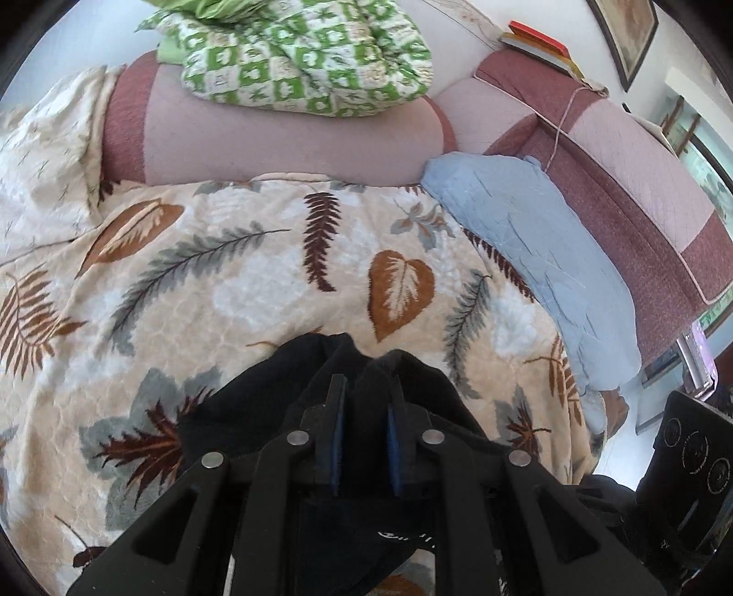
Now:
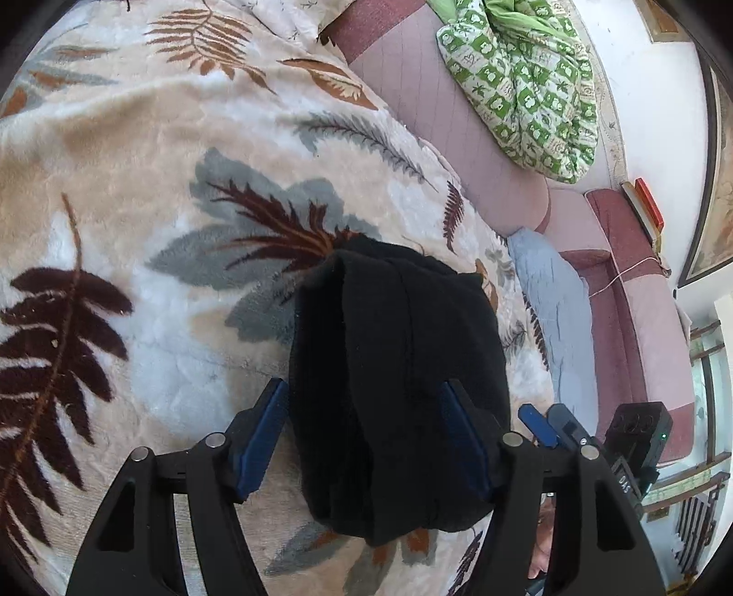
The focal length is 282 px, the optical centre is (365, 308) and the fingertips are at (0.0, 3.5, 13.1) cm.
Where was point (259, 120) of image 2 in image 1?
[87, 368]
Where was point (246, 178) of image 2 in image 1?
[106, 432]
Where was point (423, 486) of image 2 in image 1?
out of view
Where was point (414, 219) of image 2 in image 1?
[259, 305]
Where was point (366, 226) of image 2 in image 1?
[204, 378]
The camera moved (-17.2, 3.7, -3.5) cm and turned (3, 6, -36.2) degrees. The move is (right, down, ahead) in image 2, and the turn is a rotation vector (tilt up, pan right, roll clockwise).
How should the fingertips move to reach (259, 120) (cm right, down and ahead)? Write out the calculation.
Match in image 1: (87, 368)
Lens distortion: too large to triangulate
Depth by eye ~ 16.2 cm
Right of the camera ~ -7.7 cm
Down from the camera ~ -13.7 cm
Offset = (right, down, depth) - fingertips = (-7.7, -13.7, 16.2) - (0.0, 3.5, 13.1) = (-7.7, -17.2, 3.1) cm
Between the fingers? no
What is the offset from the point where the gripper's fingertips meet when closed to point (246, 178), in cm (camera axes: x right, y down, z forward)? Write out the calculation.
Match in image 1: (106, 432)
Lens distortion: too large to triangulate
Depth by eye ~ 14.5 cm
Right of the camera ~ -7.1 cm
Down from the camera ~ -7.8 cm
Offset = (right, down, depth) - fingertips = (-7.1, -7.8, 14.5) - (0.0, 3.5, 13.1) = (-7.1, -11.3, 1.4) cm
Between the fingers? no
